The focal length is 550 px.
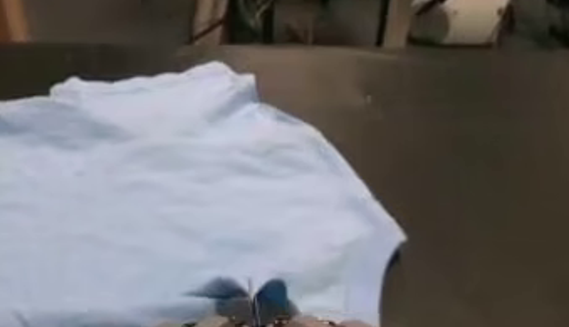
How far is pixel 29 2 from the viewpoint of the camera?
314.7 centimetres

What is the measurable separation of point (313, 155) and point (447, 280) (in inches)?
5.07

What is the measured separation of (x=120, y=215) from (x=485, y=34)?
2.741 metres

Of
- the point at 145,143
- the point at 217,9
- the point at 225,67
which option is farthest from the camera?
the point at 217,9

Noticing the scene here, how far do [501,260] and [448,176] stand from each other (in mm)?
82

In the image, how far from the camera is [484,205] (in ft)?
1.214

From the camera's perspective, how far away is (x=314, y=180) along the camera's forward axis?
1.219ft

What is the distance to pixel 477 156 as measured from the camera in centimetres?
41.9

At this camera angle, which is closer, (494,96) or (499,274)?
(499,274)

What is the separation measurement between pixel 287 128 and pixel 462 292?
7.03 inches

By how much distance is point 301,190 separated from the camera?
1.190 feet

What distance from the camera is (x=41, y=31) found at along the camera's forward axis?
2789 mm

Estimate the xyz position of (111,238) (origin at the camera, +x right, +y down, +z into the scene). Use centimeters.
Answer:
(-10.0, 4.3, 30.9)

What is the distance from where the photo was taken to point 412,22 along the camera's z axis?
2800 mm

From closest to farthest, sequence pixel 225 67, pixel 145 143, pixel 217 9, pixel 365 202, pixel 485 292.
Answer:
1. pixel 485 292
2. pixel 365 202
3. pixel 145 143
4. pixel 225 67
5. pixel 217 9

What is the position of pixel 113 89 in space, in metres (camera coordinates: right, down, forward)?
(-0.144, -0.062, 0.453)

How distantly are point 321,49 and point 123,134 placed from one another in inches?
9.80

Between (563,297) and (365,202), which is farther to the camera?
(365,202)

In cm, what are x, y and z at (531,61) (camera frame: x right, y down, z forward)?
(24.3, -10.2, 57.9)

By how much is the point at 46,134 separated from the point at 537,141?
0.374 meters

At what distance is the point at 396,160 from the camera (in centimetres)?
40.9

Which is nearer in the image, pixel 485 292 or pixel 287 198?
pixel 485 292

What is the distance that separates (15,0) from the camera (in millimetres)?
1470
